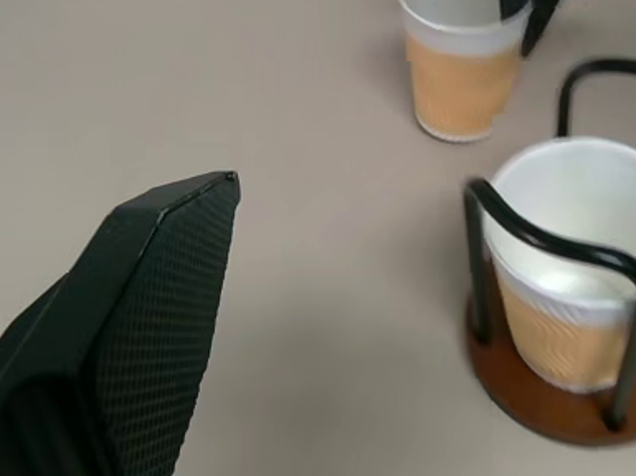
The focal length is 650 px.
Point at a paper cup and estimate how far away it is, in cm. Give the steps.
Location: (461, 50)
Edges: (407, 57), (520, 41)
Size in pixels = √((520 - 407)² + (57 - 41)²) = 114 px
True size ≈ 6.1 cm
Depth = focal length · true size / size in pixels = 650 · 6.1 / 114 = 34.8 cm
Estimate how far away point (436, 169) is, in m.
0.380
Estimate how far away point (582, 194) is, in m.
0.256
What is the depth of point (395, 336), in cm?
31.1
